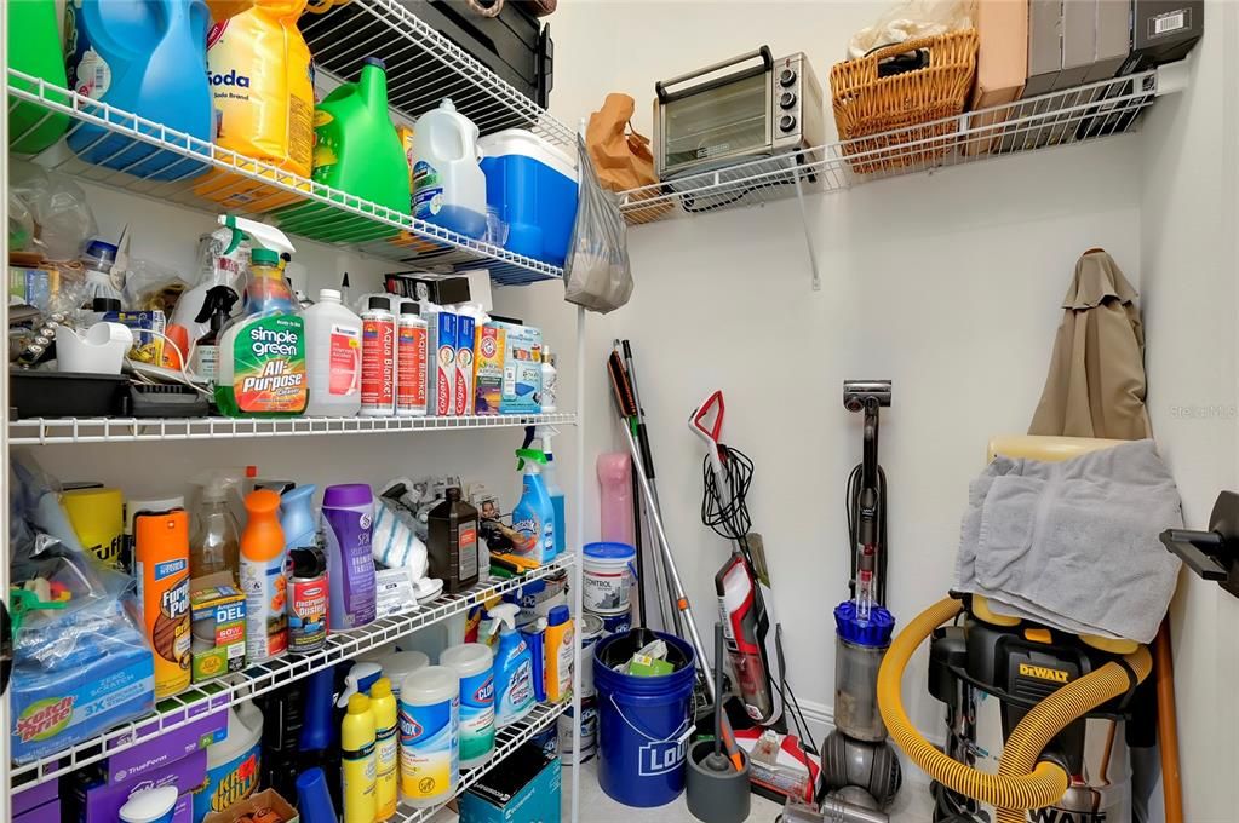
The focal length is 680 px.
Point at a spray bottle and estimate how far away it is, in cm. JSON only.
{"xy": [263, 337], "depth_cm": 84.7}
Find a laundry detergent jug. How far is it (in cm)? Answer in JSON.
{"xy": [355, 161], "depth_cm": 99.4}
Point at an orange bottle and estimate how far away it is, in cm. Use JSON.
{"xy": [166, 593], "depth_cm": 80.5}
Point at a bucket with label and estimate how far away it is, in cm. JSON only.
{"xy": [642, 721], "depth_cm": 153.3}
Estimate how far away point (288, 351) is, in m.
0.876
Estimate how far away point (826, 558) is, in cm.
174.6
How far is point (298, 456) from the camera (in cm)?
117.4
